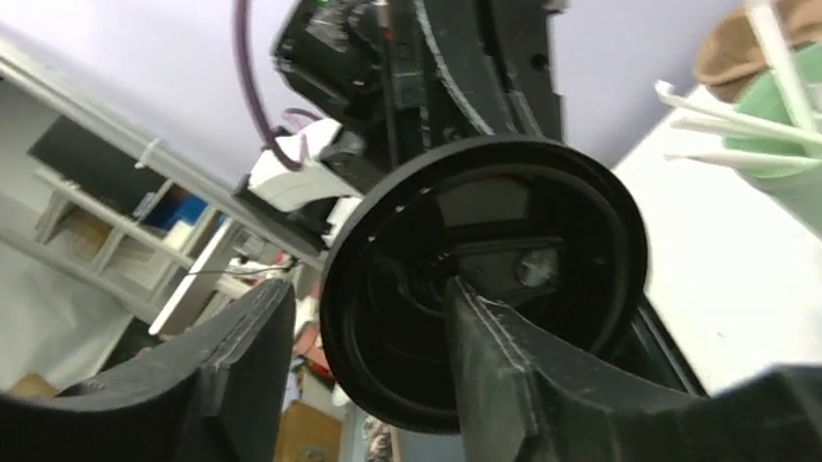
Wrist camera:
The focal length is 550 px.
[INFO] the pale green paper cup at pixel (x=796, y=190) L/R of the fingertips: Right
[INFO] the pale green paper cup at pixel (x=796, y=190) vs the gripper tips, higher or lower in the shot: Higher
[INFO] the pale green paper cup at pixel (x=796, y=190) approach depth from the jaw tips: 12.8 centimetres
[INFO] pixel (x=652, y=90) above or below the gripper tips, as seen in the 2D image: Above
